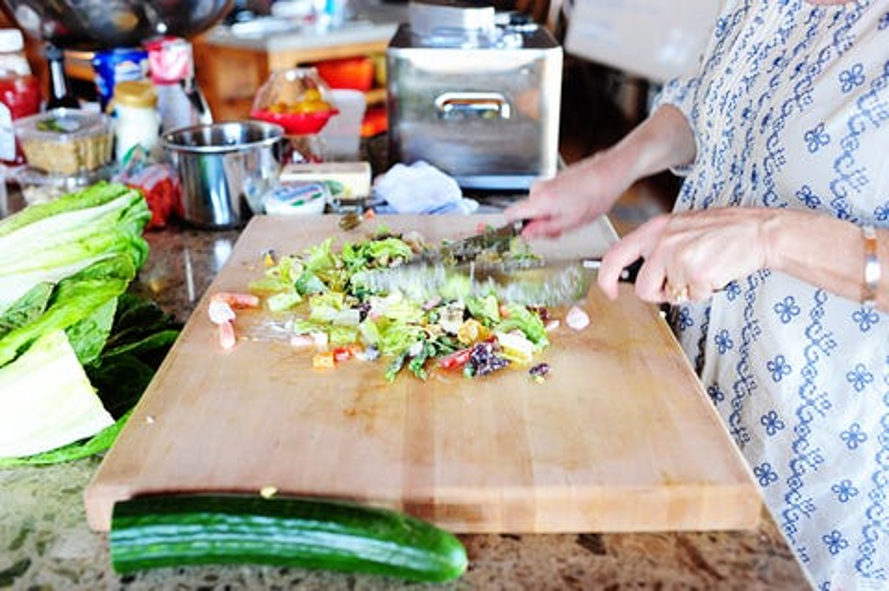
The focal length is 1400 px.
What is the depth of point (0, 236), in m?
1.42
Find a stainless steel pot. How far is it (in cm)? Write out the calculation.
Pixel: (225, 169)
Endpoints: (182, 202), (280, 126)
Apparent span = √((280 − 182)² + (202 − 126)²) = 124 px
Physical span ≈ 15.7 cm
Depth = focal length × physical span ÷ apparent span = 1400 × 15.7 ÷ 124 = 177.3 cm
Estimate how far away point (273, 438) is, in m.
1.25
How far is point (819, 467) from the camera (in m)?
1.40
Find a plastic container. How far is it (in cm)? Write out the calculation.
Pixel: (65, 141)
Endpoints: (15, 134), (112, 143)
Apparent span = √((112 − 15)² + (143 − 134)²) = 97 px
Physical span ≈ 12.6 cm
Depth = focal length × physical span ÷ apparent span = 1400 × 12.6 ÷ 97 = 181.9 cm
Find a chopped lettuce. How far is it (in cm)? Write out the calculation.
Pixel: (399, 312)
Endpoints: (254, 282), (547, 341)
Apparent span = √((547 − 254)² + (341 − 282)²) = 299 px
Physical span ≈ 30.5 cm
Depth = focal length × physical span ÷ apparent span = 1400 × 30.5 ÷ 299 = 142.8 cm
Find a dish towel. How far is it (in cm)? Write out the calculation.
Pixel: (419, 191)
Endpoints: (375, 186), (476, 202)
Apparent span = √((476 − 375)² + (202 − 186)²) = 102 px
Physical span ≈ 13.2 cm
Depth = focal length × physical span ÷ apparent span = 1400 × 13.2 ÷ 102 = 181.2 cm
